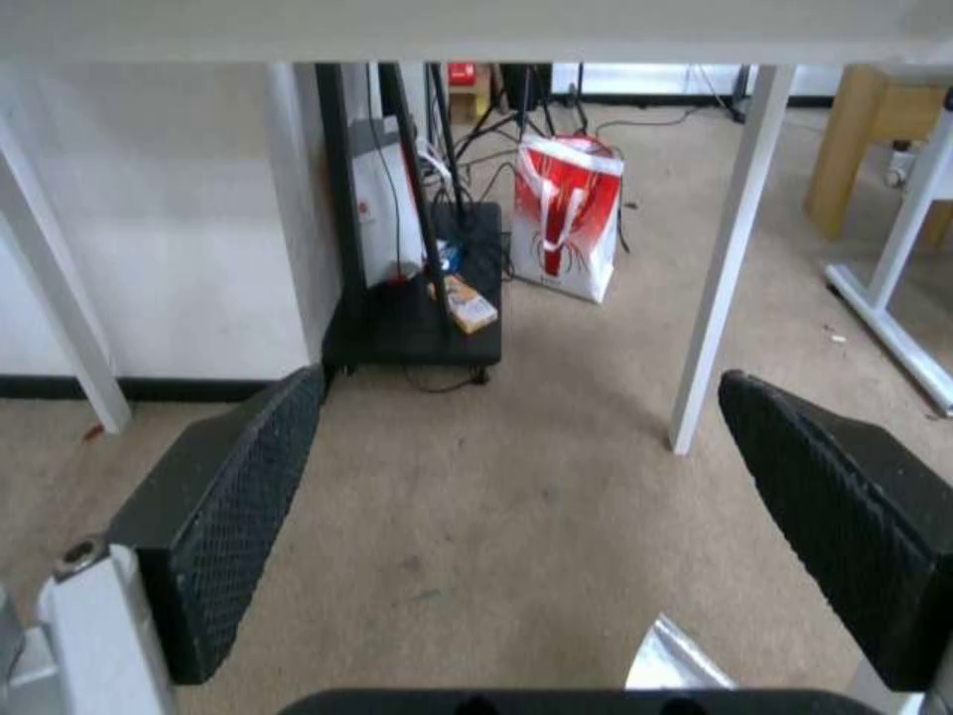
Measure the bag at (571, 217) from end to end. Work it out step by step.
Actual span: about 28.7 cm
Edges: (514, 212), (617, 222)
Span in the image = sqrt((617 - 514)^2 + (222 - 212)^2) = 103 px
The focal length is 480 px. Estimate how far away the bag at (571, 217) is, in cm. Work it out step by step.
Distance from the camera = focal length * actual span / span in the image = 480 * 28.7 / 103 = 133.7 cm
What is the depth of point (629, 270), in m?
1.53
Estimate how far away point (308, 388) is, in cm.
10.2
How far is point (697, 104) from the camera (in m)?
2.83
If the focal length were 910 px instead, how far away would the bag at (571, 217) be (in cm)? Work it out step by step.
Distance from the camera = focal length * actual span / span in the image = 910 * 28.7 / 103 = 253.6 cm
